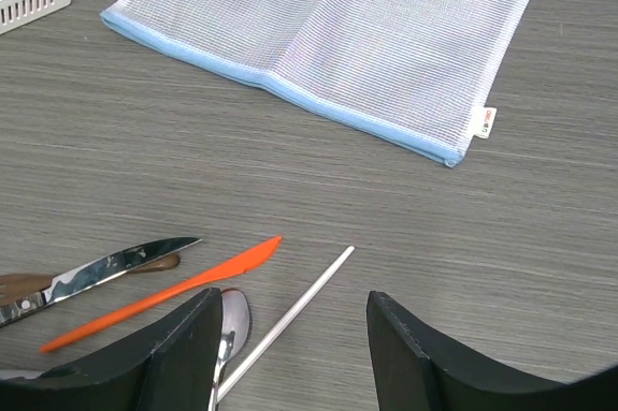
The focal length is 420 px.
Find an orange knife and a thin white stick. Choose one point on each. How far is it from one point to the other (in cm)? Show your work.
Orange knife: at (261, 252), depth ≈ 30.7 cm
Thin white stick: at (312, 292), depth ≈ 29.9 cm
Offset in the image plane ≈ 4.6 cm
Depth offset = 30.7 - 29.9 = 0.8 cm
Total distance = √(offset in the image plane² + depth offset²) = √(4.6² + 0.8²) = 4.7 cm
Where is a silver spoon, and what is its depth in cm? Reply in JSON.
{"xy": [235, 305], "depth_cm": 29.9}
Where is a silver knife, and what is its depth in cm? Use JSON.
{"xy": [106, 268], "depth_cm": 30.0}
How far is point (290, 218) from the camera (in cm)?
31.4
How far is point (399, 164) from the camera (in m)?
0.321
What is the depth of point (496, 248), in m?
0.301
